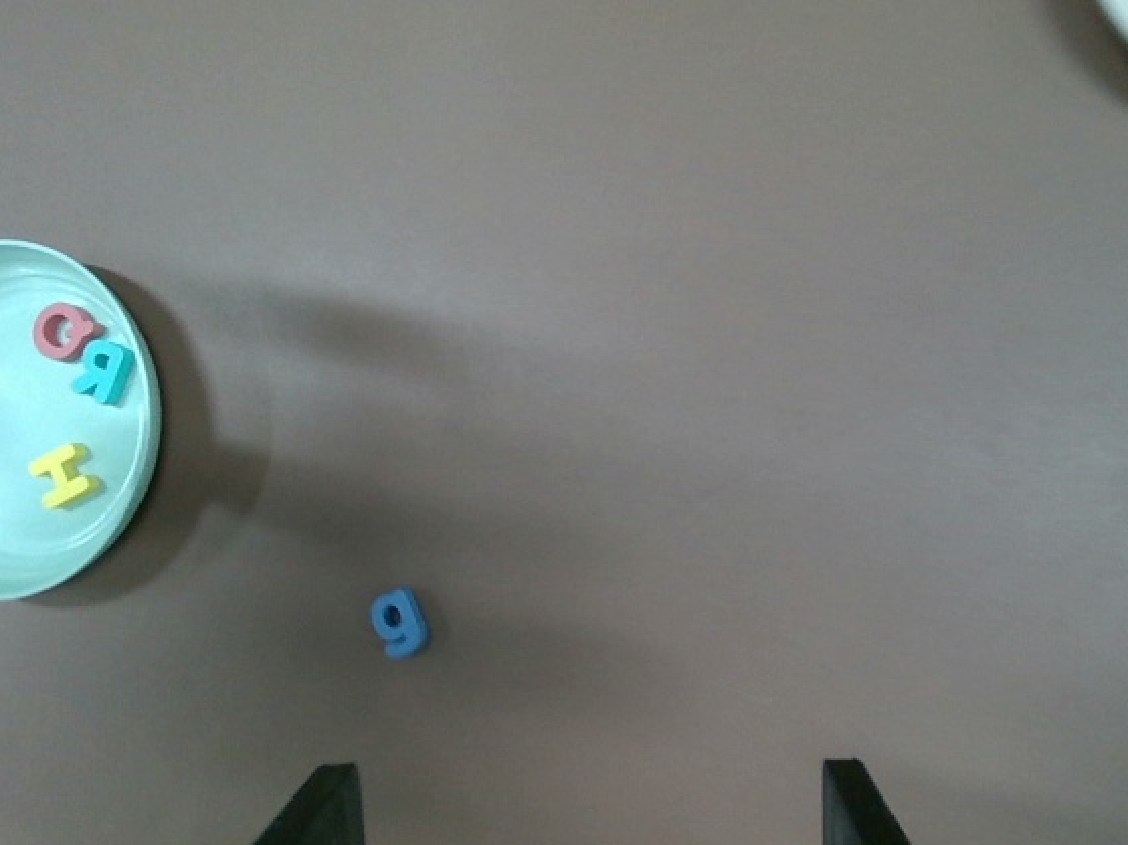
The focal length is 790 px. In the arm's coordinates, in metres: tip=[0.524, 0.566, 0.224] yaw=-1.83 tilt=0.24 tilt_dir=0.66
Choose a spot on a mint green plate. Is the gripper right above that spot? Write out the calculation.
Mint green plate: at (45, 546)
Spot straight below the gripper: (706, 620)
Gap right in the picture ≈ -0.367 m
Gap up in the picture ≈ 0.039 m
Picture right, in the arm's axes = (cos(yaw), sin(yaw)) = (cos(-1.83), sin(-1.83)) = (-0.256, -0.967)
Picture up, in the arm's axes = (-sin(yaw), cos(yaw)) = (0.967, -0.256)
Move = gap right · picture right + gap up · picture up = -0.367 · (-0.256, -0.967) + 0.039 · (0.967, -0.256) = (0.132, 0.345) m
New position = tip + move = (0.524, 0.566) + (0.132, 0.345) = (0.656, 0.911) m
Distance to move = √(0.132² + 0.345²) = 0.369 m
Lined up (within 0.02 m)? 0.369 ≥ 0.02, so no
